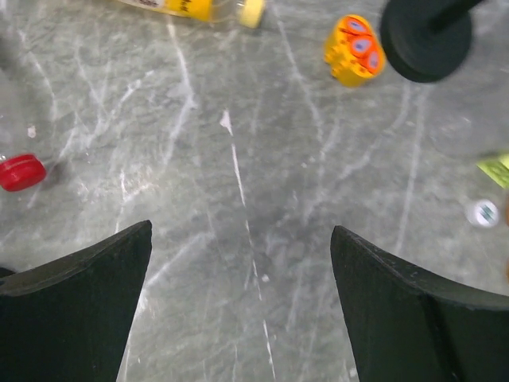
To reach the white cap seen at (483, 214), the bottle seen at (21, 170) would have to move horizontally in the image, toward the right.
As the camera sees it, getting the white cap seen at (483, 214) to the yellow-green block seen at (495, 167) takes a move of 0.012 m right, 0.052 m up and 0.003 m back.
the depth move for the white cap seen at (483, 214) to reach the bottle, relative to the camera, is closer
